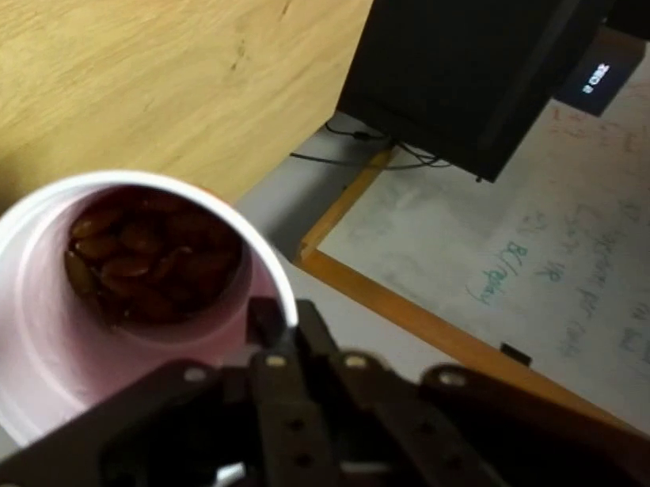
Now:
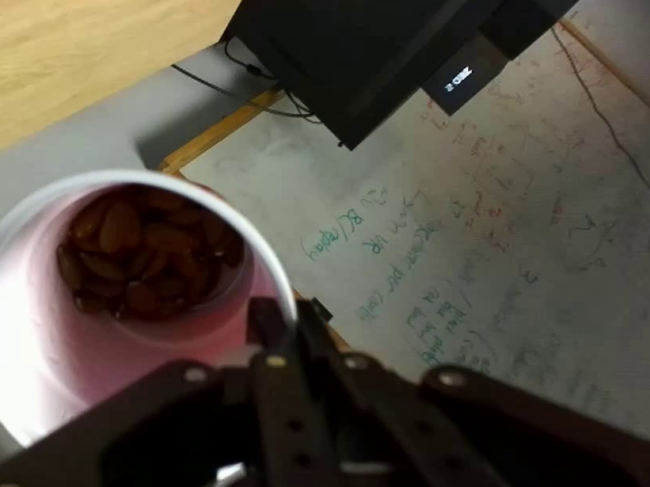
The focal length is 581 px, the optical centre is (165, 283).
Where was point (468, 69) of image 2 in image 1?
[604, 65]
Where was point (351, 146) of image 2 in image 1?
[491, 178]
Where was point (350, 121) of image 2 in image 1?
[485, 152]
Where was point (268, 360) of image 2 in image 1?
on the gripper
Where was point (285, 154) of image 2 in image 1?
[418, 205]
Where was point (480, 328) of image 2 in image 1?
out of view
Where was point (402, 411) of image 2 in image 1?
on the gripper
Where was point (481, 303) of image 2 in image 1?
out of view
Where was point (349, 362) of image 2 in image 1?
on the gripper
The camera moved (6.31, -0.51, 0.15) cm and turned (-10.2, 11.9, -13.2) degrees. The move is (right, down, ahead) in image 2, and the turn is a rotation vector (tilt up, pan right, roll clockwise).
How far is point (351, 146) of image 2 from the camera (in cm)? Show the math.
Same point in image 1: (491, 178)
Lens distortion: small
Without the rotation = (491, 178) rotated by (10.2, -11.9, 13.2) degrees = (382, 144)
Shift in x = 382 - 351 = 31 px
Pixels from centre = 382 - 165 = 217 px
Depth = (focal length * move right - pixels from centre * move ahead) / shift = (581 * 6.31 - 217 * 0.15) / 31 = (3666.11 - 32.55) / 31 = 3633.56 / 31 = 117.2 cm
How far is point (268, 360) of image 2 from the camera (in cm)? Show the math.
Same point in image 1: it moves with the camera, so can't triangulate
Depth ≈ 12.7 cm
